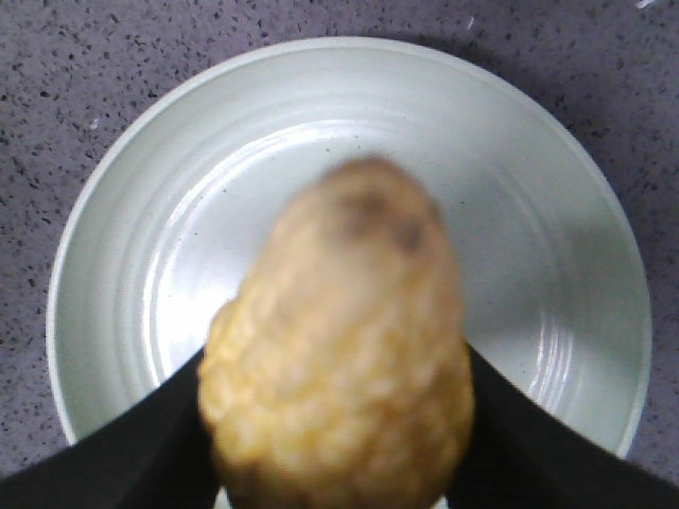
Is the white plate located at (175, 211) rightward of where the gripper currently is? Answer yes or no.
no
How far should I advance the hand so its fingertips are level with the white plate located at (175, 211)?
around 8.2 cm
